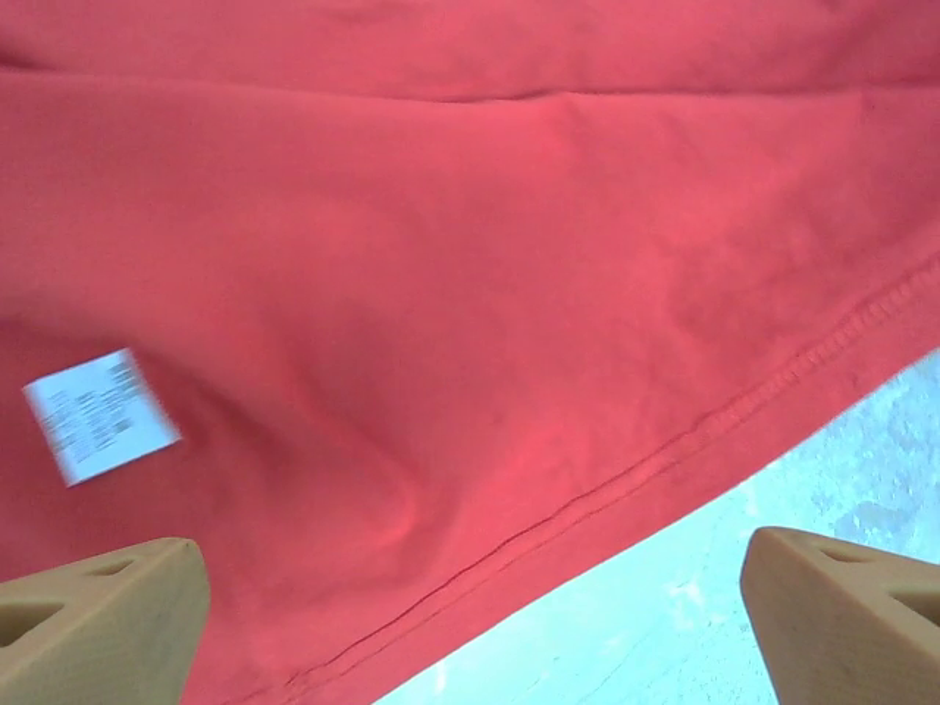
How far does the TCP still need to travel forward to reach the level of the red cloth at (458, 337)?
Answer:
about 9.9 cm
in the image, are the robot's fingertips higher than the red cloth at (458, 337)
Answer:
no
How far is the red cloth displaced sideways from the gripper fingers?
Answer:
0.3 cm to the left
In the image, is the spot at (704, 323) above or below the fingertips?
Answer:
above
